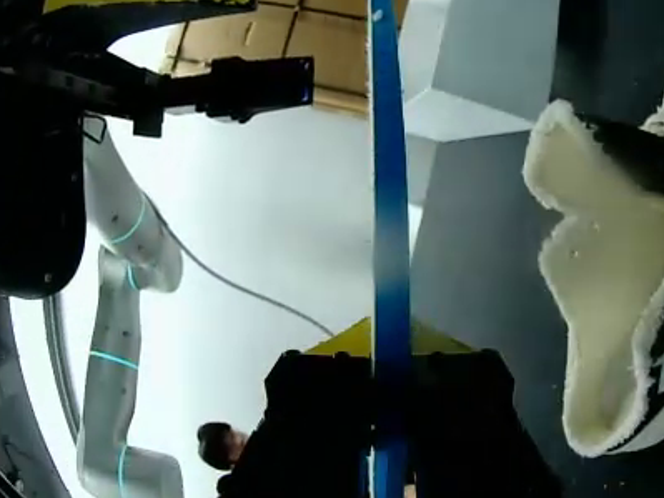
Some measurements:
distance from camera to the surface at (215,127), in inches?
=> 59 in
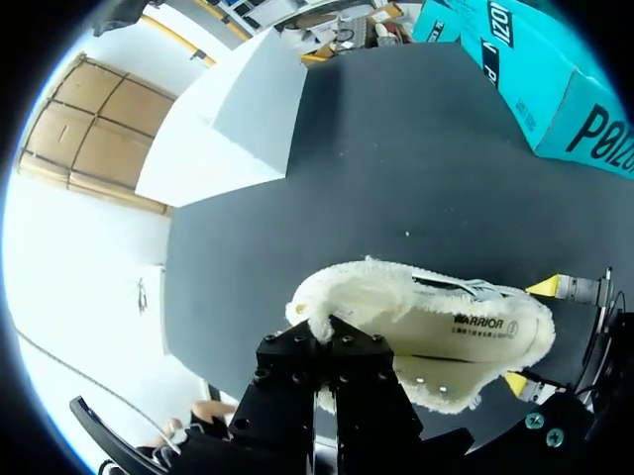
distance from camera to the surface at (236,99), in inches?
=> 7 in
